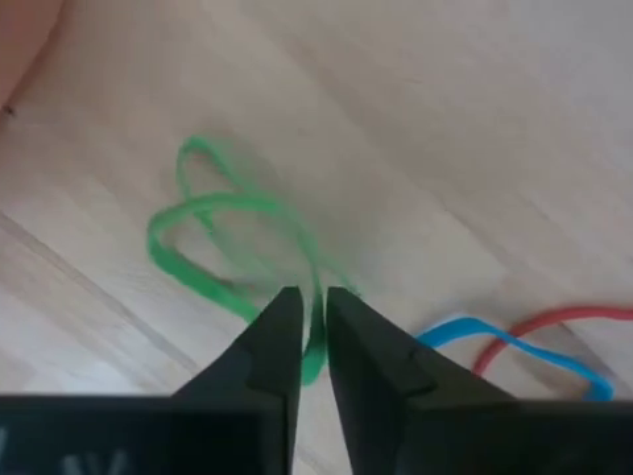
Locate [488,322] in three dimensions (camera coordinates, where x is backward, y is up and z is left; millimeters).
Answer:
(-137, -26, -53)

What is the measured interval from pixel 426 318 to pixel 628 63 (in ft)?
0.273

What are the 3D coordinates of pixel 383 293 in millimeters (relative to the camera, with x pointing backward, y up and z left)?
(-134, -17, -20)

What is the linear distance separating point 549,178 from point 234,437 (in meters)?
0.116

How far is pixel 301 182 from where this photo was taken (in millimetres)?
121

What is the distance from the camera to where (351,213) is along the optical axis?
0.407 ft

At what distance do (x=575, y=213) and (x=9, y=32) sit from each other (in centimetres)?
14.7

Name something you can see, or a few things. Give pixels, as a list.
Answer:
- green band (313, 346)

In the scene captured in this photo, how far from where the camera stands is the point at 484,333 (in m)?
0.136

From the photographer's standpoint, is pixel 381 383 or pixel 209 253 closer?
pixel 381 383

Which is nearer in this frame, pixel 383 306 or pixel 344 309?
pixel 344 309

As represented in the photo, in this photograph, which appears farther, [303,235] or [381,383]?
[303,235]

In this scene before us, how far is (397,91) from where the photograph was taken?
11.2cm

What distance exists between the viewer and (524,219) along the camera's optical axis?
12.5 centimetres

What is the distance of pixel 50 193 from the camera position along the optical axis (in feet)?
0.397

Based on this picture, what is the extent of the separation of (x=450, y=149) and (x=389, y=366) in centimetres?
7.0

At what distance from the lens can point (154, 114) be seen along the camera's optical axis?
11.3cm

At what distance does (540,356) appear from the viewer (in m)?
0.139
